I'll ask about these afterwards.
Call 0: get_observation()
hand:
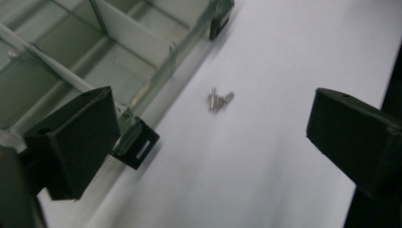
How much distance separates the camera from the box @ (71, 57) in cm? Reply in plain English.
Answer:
That's 14.6 cm.
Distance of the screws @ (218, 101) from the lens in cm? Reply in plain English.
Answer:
Maybe 16.5 cm.
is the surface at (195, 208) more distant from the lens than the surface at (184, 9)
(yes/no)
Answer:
No
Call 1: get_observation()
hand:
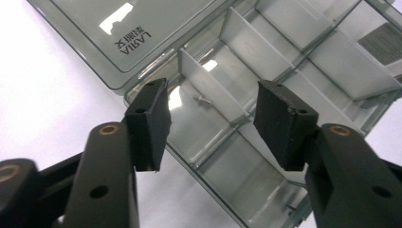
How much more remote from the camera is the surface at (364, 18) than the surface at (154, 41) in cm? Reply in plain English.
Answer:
Depth difference is 4.8 cm.
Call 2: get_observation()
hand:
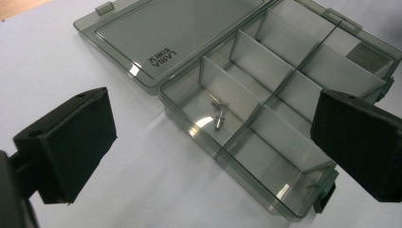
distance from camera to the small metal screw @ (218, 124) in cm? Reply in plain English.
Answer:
Close to 18.9 cm.
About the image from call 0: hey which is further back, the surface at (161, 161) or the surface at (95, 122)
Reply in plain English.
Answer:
That's the surface at (161, 161).
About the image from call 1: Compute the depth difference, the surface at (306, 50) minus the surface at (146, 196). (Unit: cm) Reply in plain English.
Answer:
3.0 cm behind.
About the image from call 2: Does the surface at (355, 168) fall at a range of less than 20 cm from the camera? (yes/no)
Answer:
Yes
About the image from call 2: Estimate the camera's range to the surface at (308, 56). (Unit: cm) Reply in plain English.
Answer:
Somewhere near 19.2 cm.
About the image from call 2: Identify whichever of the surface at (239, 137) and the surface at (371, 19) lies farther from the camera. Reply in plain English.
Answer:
The surface at (371, 19), I'd say.
